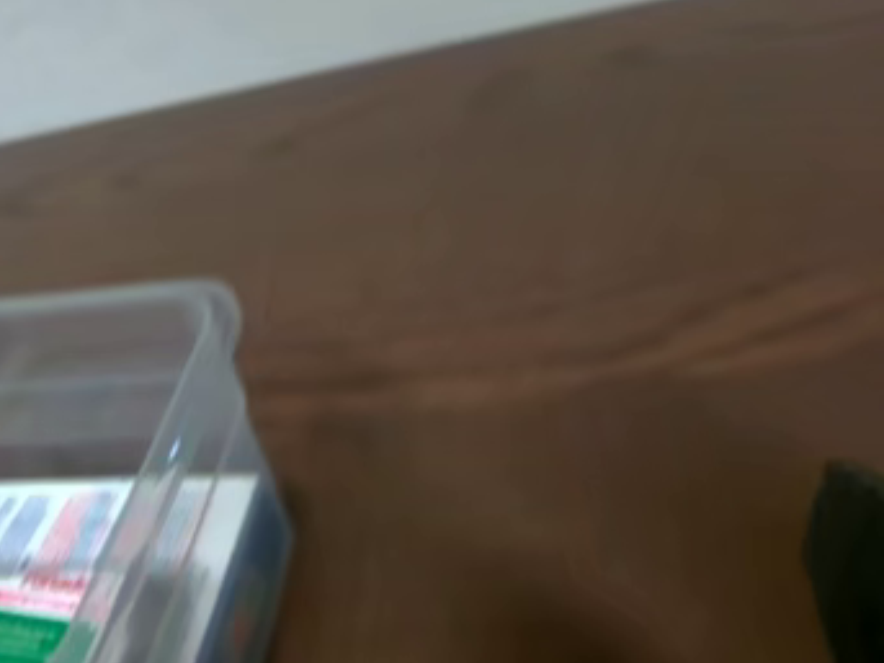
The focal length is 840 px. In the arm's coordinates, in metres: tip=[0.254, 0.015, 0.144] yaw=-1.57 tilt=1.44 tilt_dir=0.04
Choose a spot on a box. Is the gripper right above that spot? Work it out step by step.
Box: at (76, 385)
Spot straight below the gripper: below the image
Error right in the image ≈ -0.135 m
Error up in the image ≈ 0.143 m
Image right, in the arm's axes = (cos(yaw), sin(yaw)) = (cos(-1.57), sin(-1.57)) = (0.001, -1.000)
Image up, in the arm's axes = (-sin(yaw), cos(yaw)) = (1.000, 0.001)
Move = error right × image right + error up × image up = -0.135 × (0.001, -1.000) + 0.143 × (1.000, 0.001) = (0.143, 0.135) m
New position = tip + move = (0.254, 0.015) + (0.143, 0.135) = (0.397, 0.150) m
Distance to move = √(0.143² + 0.135²) = 0.197 m
Lined up (within 0.02 m)? 0.197 ≥ 0.02, so no
